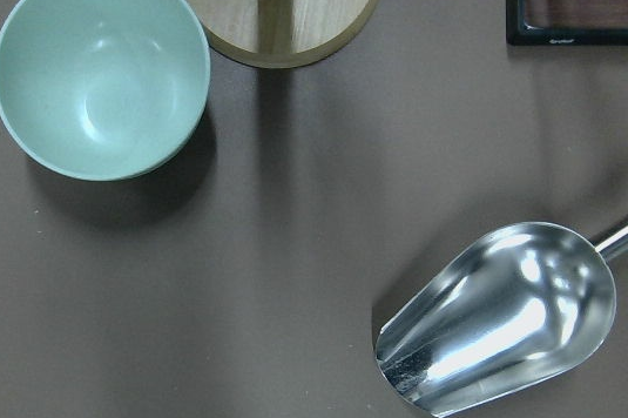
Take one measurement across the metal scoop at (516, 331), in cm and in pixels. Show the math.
True size ≈ 9.8 cm
Endpoints: (479, 240), (538, 382)
Apparent size = √((538 − 479)² + (382 − 240)²) = 154 px
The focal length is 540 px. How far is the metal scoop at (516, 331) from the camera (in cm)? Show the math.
Depth = focal length × true size ÷ apparent size = 540 × 9.8 ÷ 154 = 34.4 cm
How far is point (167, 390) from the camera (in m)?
0.377
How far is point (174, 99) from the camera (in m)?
0.373
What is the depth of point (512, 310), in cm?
34.7
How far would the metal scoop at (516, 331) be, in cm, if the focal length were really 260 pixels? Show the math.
Depth = focal length × true size ÷ apparent size = 260 × 9.8 ÷ 154 = 16.5 cm
